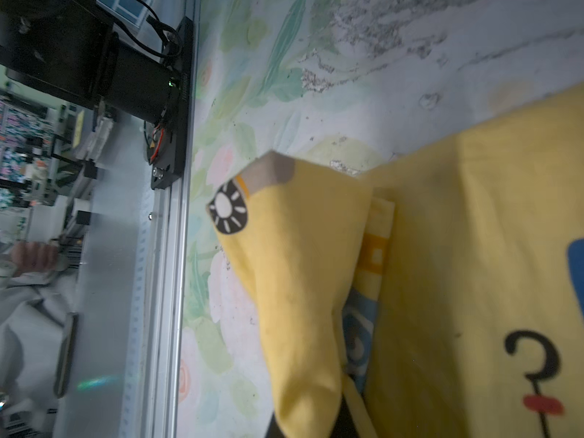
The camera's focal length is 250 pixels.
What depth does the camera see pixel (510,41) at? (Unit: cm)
8.8 centimetres.
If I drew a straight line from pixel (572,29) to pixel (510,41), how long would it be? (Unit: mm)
16 millimetres.
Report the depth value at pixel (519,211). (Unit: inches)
2.8 inches.
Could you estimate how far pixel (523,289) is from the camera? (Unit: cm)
6.9 centimetres.
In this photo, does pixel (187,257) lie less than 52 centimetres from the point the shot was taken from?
Yes.
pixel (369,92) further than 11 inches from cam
No.
